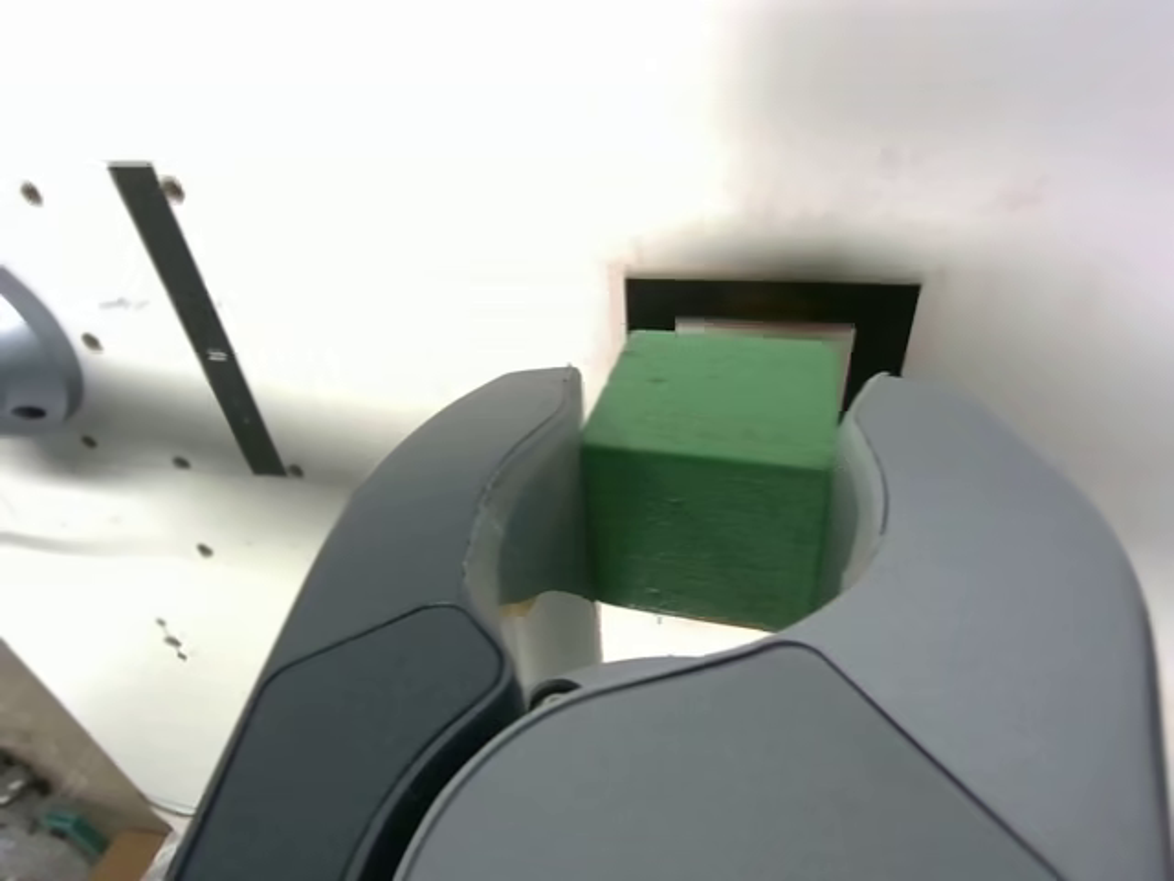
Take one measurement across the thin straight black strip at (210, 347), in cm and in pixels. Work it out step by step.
Real size ≈ 14.7 cm
Endpoints: (129, 164), (267, 474)
Size in pixels = √((267 - 129)² + (474 - 164)²) = 339 px
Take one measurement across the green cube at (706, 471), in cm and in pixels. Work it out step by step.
Real size ≈ 5.1 cm
Endpoints: (695, 617), (717, 335)
Size in pixels = √((717 - 695)² + (617 - 335)²) = 283 px
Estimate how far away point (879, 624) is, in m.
0.064
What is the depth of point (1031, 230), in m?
0.215
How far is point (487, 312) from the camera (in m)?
0.269
